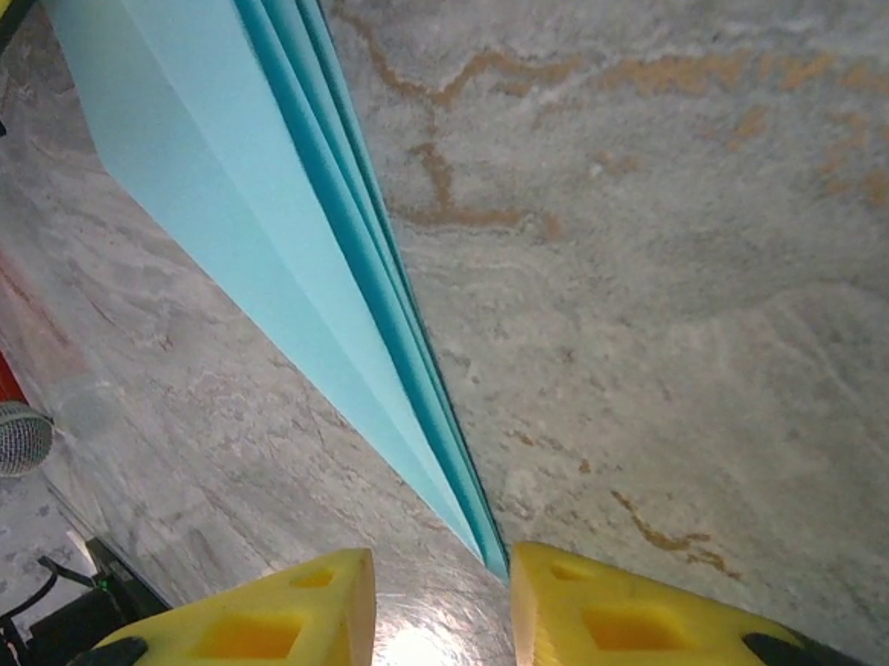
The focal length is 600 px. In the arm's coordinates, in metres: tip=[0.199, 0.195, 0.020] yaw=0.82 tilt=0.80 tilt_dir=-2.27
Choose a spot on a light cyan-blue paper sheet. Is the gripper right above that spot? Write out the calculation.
Light cyan-blue paper sheet: pixel (220, 112)
Going straight down, the gripper lands at: (480, 545)
Offset right in the picture ≈ -0.061 m
Offset up in the picture ≈ 0.064 m
Picture right, in the arm's axes = (cos(yaw), sin(yaw)) = (cos(0.82), sin(0.82)) = (0.682, 0.731)
Picture up, in the arm's axes = (-sin(yaw), cos(yaw)) = (-0.731, 0.682)
Move = offset right * picture right + offset up * picture up = -0.061 * (0.682, 0.731) + 0.064 * (-0.731, 0.682) = (-0.088, -0.001) m
Goal = tip + move = (0.199, 0.195) + (-0.088, -0.001) = (0.111, 0.194) m
Distance to move = sqrt((-0.088)^2 + (-0.001)^2) = 0.088 m
Lined up (within 0.02 m)? 0.088 >= 0.02, so no
